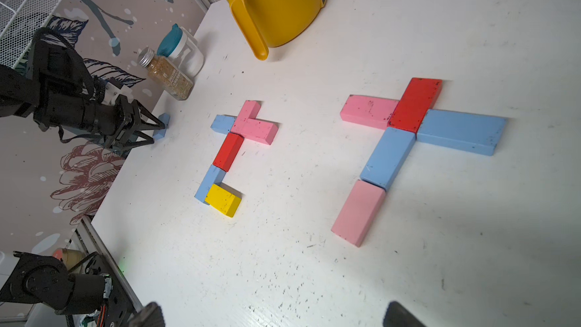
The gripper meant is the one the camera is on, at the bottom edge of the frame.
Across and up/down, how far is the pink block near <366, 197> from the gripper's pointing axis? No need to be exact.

The in-plane displacement from the gripper axis to the pink block near <366, 197> amounts to 94 millimeters to the right and 24 millimeters down.

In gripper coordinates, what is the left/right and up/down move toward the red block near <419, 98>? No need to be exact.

The in-plane displacement from the gripper axis to the red block near <419, 98> amounts to 152 millimeters to the right and 60 millimeters up.

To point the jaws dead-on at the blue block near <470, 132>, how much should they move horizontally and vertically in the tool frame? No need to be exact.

Roughly 176 millimeters to the right and 38 millimeters up.

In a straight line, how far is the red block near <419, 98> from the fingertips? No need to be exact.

249 millimeters.

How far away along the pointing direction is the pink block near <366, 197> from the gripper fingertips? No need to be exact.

Around 138 millimeters forward.

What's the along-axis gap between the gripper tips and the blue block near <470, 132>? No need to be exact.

138 millimeters in the pointing direction.

